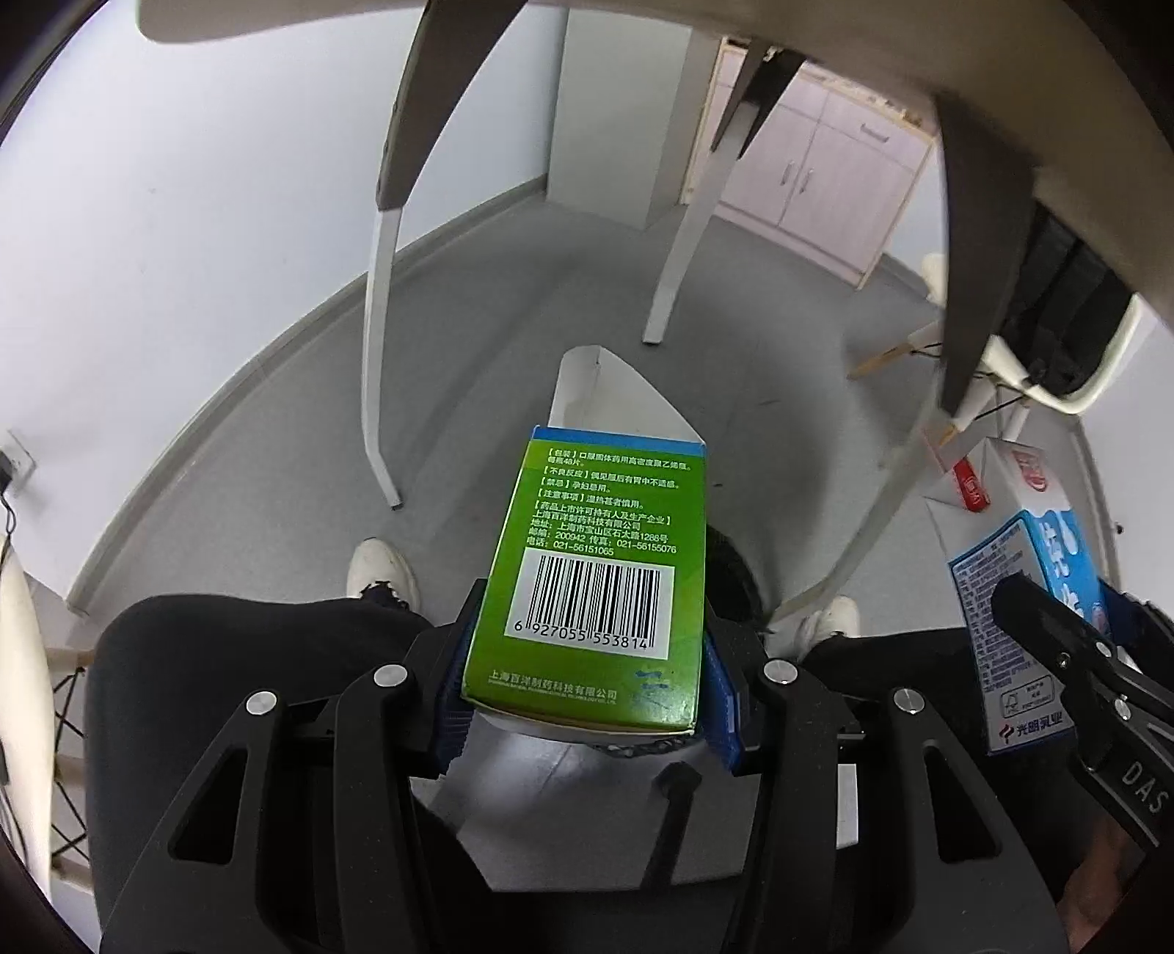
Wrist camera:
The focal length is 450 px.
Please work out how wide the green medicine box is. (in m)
0.045
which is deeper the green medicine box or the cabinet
cabinet
